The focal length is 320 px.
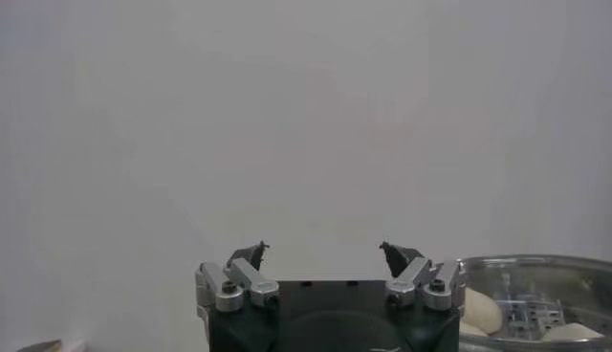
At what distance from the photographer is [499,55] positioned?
673 millimetres

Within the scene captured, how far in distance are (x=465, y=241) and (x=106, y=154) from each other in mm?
784

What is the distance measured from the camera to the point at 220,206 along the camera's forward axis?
2.153ft

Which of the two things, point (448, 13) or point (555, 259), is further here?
point (448, 13)

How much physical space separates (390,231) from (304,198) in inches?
7.85

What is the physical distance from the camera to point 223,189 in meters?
0.655

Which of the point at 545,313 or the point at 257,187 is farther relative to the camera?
the point at 257,187

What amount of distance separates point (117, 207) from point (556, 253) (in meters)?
0.968

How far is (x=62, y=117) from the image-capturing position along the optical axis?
0.630 meters

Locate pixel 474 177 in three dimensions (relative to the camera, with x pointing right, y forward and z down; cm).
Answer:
(36.8, 69.0, 0.0)

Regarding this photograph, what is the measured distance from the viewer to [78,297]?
648mm

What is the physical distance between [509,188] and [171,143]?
739 mm

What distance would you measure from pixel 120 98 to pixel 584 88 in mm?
1003

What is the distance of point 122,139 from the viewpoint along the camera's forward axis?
63.9 cm

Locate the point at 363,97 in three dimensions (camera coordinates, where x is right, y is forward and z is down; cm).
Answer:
(11.7, 65.6, -16.7)

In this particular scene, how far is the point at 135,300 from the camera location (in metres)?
0.655

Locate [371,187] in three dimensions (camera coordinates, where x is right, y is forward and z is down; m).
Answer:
(0.136, 0.670, 0.021)

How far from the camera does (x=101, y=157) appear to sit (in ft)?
2.097

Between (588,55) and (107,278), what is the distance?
1.146 m

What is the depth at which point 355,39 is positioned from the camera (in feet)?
2.107
